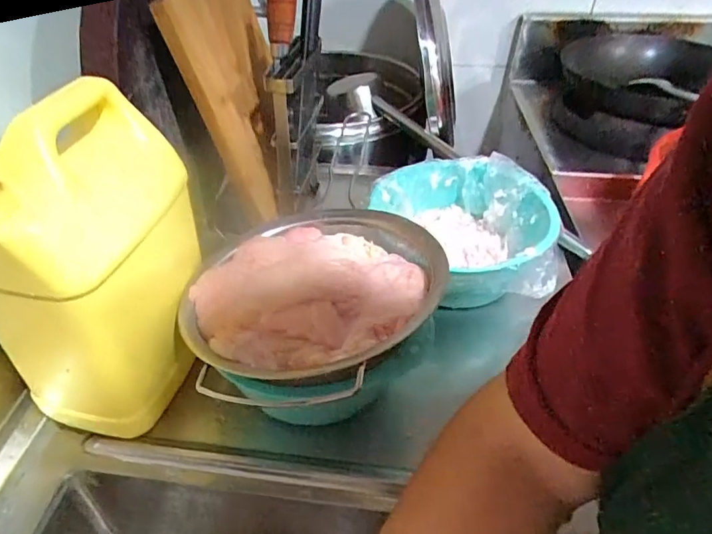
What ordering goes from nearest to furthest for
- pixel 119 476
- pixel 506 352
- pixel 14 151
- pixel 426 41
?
1. pixel 14 151
2. pixel 119 476
3. pixel 506 352
4. pixel 426 41

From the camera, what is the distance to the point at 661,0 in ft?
3.61

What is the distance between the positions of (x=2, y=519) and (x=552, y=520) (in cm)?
43.4

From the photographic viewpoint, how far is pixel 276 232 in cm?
54.1

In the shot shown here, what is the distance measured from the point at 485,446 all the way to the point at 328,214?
30.8 cm

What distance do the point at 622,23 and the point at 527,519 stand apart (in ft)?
3.78

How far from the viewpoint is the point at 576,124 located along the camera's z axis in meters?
0.95

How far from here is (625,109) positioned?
95.4cm

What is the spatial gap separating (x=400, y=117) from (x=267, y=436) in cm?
60.7

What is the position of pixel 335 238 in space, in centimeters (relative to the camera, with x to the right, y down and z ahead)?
(-2.2, -3.0, 51.1)

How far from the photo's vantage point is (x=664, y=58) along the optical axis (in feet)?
3.38

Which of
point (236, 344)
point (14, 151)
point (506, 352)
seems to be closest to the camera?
point (14, 151)

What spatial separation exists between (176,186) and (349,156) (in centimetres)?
50.9

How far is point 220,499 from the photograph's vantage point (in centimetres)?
44.0

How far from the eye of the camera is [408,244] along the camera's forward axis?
20.03 inches

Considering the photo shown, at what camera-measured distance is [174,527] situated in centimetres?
50.7

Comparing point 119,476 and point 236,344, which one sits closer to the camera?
point 236,344

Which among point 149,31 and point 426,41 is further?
point 426,41

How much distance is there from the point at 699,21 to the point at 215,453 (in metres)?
1.29

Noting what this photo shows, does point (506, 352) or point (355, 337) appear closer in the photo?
point (355, 337)

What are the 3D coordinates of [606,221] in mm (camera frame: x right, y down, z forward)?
(426, -78, 889)

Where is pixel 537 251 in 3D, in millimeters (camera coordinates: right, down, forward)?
(187, -16, 533)

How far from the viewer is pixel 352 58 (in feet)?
3.85
